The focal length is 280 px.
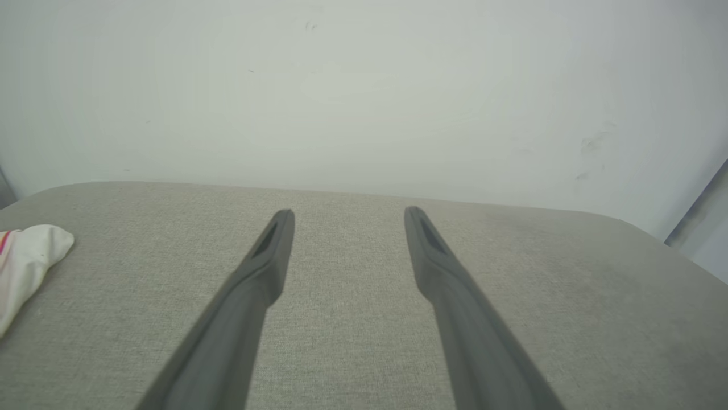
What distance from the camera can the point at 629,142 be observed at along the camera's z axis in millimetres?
718

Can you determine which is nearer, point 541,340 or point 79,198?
point 541,340

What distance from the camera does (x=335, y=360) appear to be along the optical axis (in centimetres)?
21.4

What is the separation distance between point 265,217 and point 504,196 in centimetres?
63.5

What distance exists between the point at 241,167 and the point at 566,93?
30.16 inches

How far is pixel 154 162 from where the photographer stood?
586 millimetres

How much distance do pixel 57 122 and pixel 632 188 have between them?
4.748 feet

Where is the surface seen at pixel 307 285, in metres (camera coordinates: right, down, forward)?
(-0.054, 0.088, 0.274)

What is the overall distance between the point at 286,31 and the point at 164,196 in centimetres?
35.6

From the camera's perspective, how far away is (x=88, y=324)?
0.208m

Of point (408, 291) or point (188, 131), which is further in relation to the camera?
point (188, 131)

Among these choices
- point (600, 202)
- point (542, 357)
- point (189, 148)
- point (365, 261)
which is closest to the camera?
point (542, 357)

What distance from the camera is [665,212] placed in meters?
0.866

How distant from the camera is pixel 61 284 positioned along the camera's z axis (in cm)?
23.6

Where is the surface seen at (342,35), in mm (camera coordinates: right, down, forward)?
(-37, -304, 522)

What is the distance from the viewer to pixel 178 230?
323mm

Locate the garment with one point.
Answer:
(26, 265)

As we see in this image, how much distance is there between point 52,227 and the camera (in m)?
0.264
